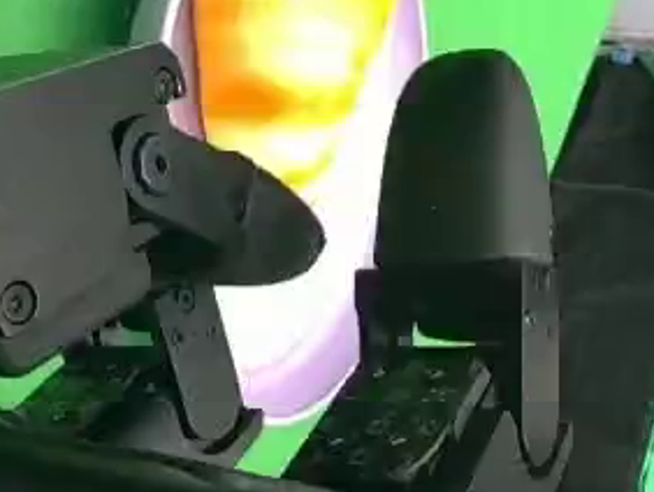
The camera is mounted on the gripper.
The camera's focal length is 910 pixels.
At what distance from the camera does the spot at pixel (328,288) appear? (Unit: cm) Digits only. 32.6
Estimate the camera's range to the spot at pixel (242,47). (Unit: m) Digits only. 0.249
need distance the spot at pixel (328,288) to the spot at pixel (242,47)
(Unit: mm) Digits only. 105
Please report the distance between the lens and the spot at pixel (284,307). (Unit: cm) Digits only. 30.9
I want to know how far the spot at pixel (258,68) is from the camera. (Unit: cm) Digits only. 25.3
